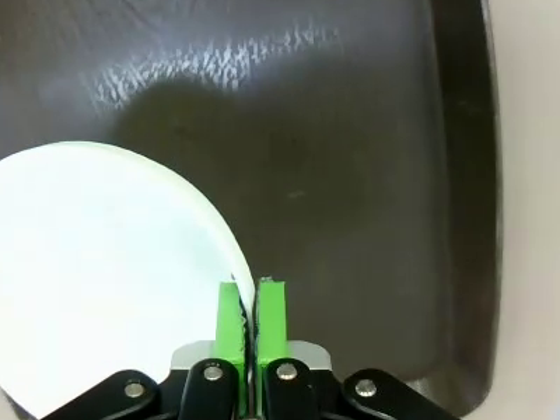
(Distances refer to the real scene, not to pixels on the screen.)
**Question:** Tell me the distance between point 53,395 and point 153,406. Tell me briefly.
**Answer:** The distance separating point 53,395 and point 153,406 is roughly 10.6 cm.

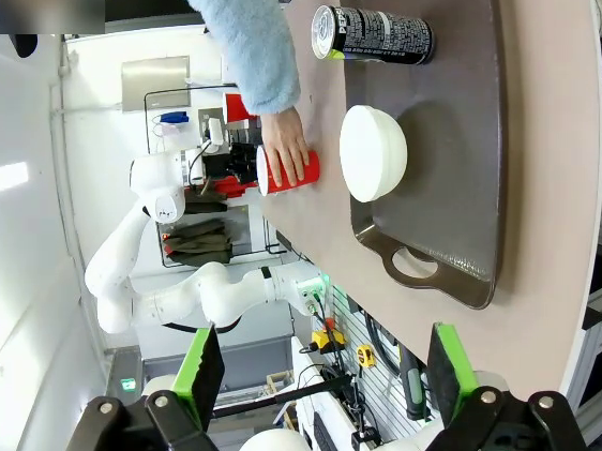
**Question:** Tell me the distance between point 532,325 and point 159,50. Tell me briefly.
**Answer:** The distance separating point 532,325 and point 159,50 is roughly 461.0 cm.

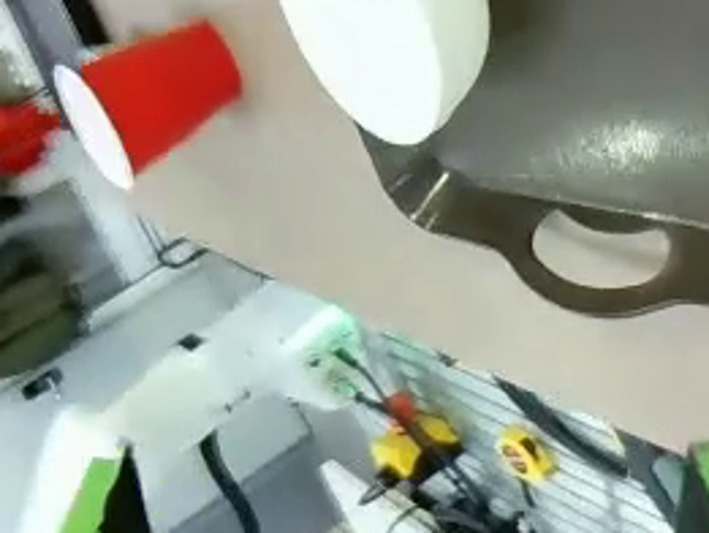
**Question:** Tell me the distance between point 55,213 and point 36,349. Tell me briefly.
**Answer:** The distance separating point 55,213 and point 36,349 is roughly 70.1 cm.

